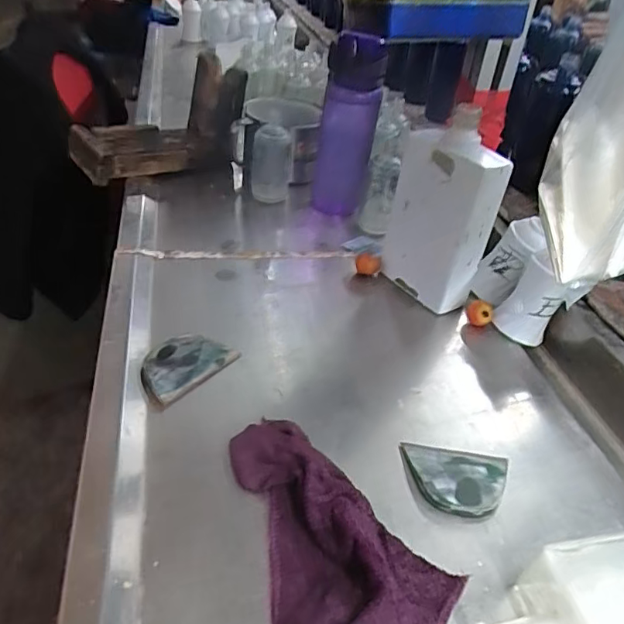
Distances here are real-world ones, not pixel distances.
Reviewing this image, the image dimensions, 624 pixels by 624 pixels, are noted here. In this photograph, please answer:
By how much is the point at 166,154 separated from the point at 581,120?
1.881 ft

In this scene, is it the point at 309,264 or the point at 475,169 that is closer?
the point at 475,169

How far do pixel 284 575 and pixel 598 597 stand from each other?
184 millimetres

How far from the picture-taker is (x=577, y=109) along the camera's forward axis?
0.37 metres

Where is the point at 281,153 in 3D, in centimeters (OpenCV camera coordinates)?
(-4.1, -21.4, 72.7)

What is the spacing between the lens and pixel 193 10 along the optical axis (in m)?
1.53

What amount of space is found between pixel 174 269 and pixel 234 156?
27.6cm

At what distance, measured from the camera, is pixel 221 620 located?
0.32 m

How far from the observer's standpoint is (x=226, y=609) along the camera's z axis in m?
0.32

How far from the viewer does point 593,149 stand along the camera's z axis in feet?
1.21

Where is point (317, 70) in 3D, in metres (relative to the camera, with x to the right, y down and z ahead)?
(0.010, -0.487, 1.086)

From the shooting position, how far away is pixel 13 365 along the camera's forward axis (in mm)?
1431

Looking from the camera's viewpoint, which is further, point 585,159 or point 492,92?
point 492,92

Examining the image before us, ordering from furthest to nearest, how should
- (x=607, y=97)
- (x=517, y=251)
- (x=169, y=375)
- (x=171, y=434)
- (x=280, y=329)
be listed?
(x=517, y=251) → (x=280, y=329) → (x=169, y=375) → (x=171, y=434) → (x=607, y=97)

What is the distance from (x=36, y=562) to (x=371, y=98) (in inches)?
35.43

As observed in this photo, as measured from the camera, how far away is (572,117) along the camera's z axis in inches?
14.66

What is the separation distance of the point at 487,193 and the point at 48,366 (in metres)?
1.28

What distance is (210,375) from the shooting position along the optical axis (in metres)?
0.48

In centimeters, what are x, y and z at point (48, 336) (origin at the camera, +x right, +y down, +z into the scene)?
(-68.6, 6.3, 140.1)

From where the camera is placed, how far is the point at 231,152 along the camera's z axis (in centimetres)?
80.6

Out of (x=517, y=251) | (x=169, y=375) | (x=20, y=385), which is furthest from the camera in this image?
(x=20, y=385)

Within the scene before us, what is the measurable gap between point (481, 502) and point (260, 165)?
0.54 metres
